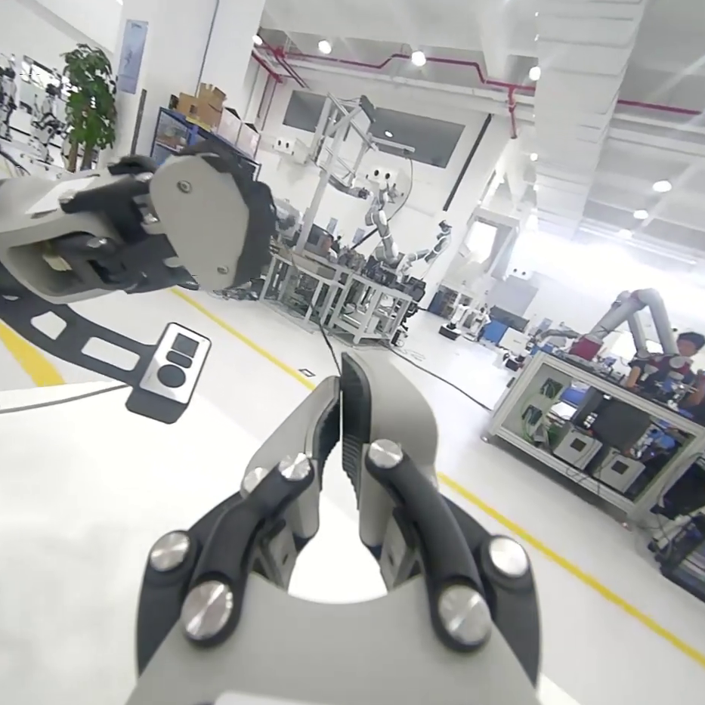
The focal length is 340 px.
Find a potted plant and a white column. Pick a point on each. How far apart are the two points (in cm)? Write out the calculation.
Potted plant: at (93, 115), depth ≈ 371.8 cm
White column: at (197, 42), depth ≈ 359.9 cm
Gap across the image ≈ 138.1 cm
Depth gap = 371.8 - 359.9 = 11.9 cm
Total distance = sqrt(gap across the image^2 + depth gap^2) = sqrt(138.1^2 + 11.9^2) = 138.6 cm
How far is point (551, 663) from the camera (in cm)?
125.1
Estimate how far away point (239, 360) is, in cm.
246.7
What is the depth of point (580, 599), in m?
1.632
